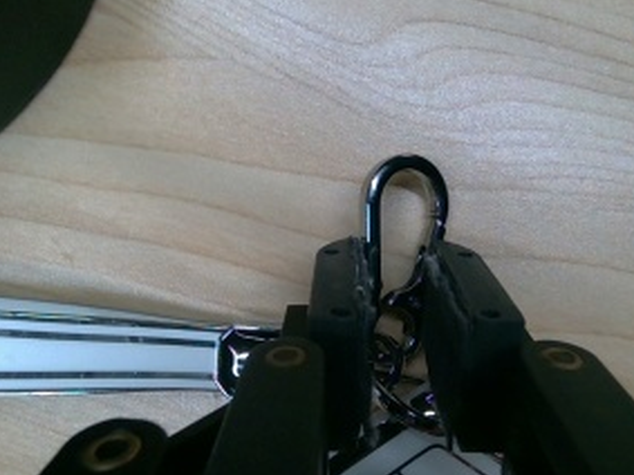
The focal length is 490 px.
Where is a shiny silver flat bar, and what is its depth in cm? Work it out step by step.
Position in the image: (48, 341)
Edge pixels: (74, 392), (78, 307)
Span in the image = sqrt((78 - 74)^2 + (392 - 307)^2) = 85 px
Real span: about 1.8 cm
Distance = focal length * real span / span in the image = 490 * 1.8 / 85 = 10.4 cm
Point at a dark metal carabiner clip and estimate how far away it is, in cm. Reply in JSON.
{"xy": [406, 198], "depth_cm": 11.3}
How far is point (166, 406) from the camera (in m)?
0.10
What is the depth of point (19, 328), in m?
0.10
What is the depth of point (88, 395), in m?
0.10
